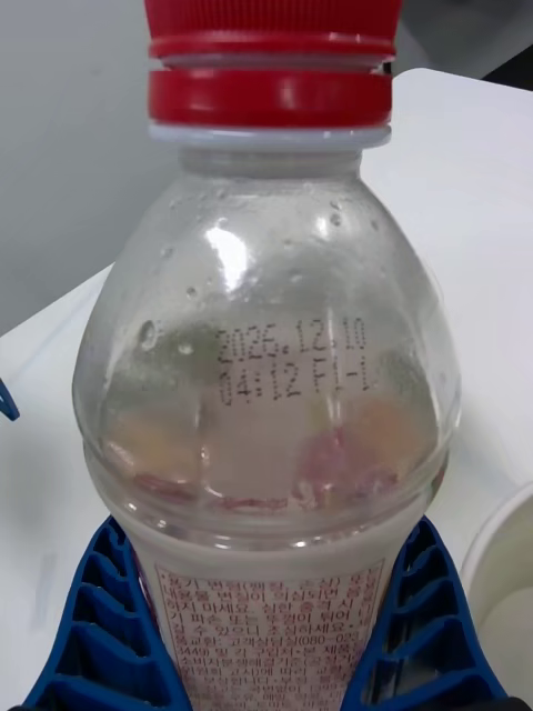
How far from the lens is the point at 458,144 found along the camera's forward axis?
2.528 ft

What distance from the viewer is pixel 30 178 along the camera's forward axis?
4.726 feet

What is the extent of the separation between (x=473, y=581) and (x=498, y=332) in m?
0.400

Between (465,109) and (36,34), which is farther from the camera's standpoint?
(36,34)

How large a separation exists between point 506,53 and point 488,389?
2401mm

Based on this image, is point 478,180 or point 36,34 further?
point 36,34

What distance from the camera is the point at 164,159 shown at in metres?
1.632

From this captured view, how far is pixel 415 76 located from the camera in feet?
3.141

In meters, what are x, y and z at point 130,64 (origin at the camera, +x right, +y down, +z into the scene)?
(-0.429, -0.961, 1.409)

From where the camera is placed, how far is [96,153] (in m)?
1.503

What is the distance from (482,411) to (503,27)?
2371 mm

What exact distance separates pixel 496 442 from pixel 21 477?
62.2 cm

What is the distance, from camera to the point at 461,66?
2.033m

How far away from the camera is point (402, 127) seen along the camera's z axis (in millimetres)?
859

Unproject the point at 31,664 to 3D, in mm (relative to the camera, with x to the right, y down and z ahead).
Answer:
(-246, 328, 461)

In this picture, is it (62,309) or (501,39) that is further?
(501,39)

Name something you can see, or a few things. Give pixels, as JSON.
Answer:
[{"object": "bottle", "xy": [268, 378]}]

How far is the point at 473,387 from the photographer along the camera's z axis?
508 mm
